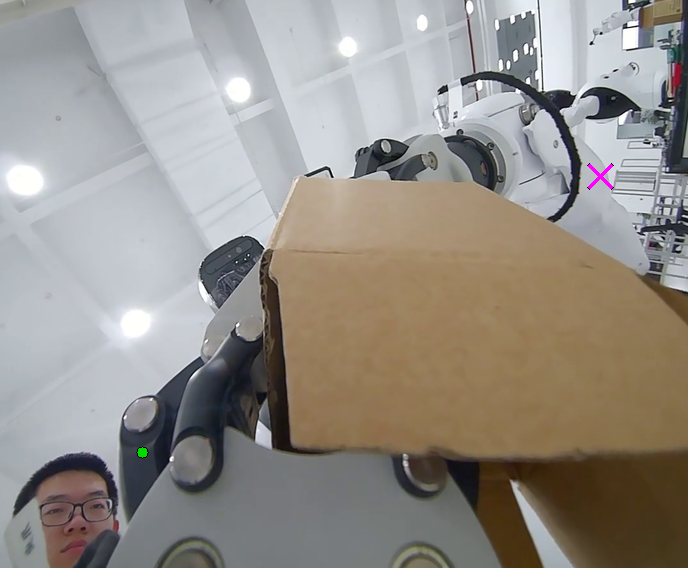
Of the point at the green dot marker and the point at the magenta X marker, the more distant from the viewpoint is the point at the magenta X marker.
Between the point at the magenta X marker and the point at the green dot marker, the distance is 625 mm.
